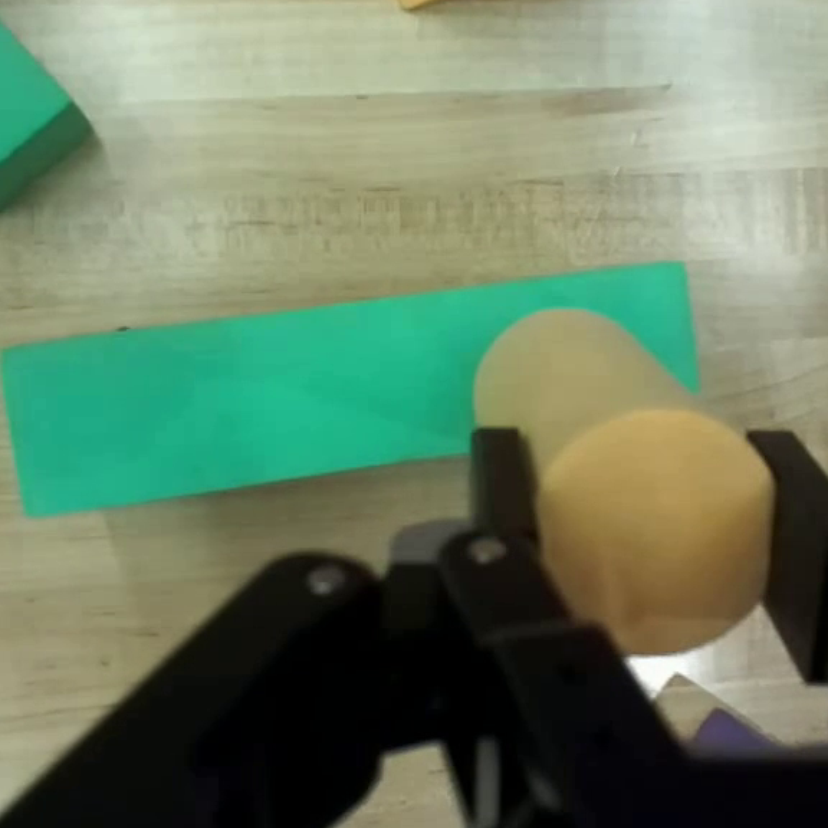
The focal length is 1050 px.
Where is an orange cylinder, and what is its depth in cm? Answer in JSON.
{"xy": [657, 557], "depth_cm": 14.7}
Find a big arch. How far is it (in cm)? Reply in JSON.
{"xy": [247, 394], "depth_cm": 22.5}
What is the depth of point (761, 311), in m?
0.327
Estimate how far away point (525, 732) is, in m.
0.088
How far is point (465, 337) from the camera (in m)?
0.232
